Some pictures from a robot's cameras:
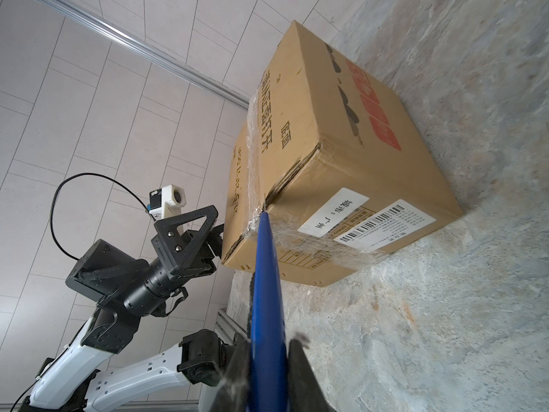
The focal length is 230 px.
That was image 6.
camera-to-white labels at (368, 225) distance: 23.7 centimeters
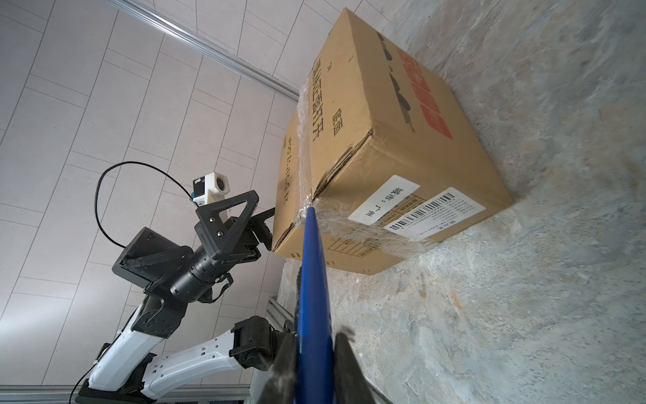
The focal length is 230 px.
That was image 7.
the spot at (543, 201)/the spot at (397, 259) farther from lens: The spot at (397, 259)
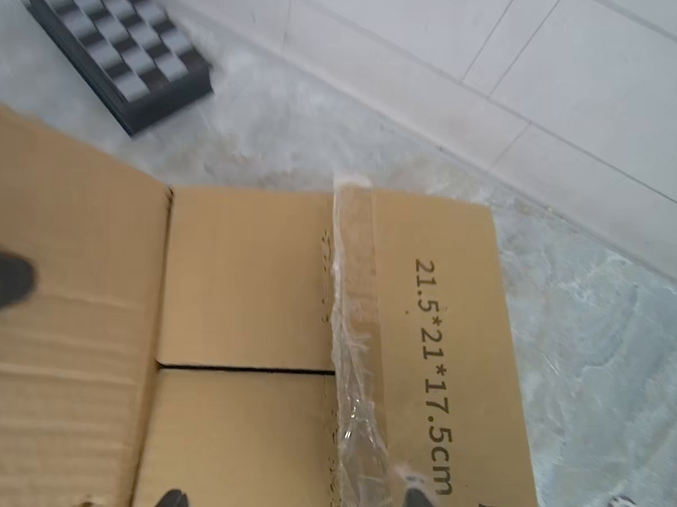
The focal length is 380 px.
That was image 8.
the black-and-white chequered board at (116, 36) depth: 44.9 centimeters
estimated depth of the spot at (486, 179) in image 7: 21.8 centimeters
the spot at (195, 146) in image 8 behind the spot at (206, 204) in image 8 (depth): 22.8 centimeters
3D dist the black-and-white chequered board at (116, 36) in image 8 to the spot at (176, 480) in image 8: 48.7 centimeters
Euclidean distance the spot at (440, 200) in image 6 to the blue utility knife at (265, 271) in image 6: 20.4 centimeters
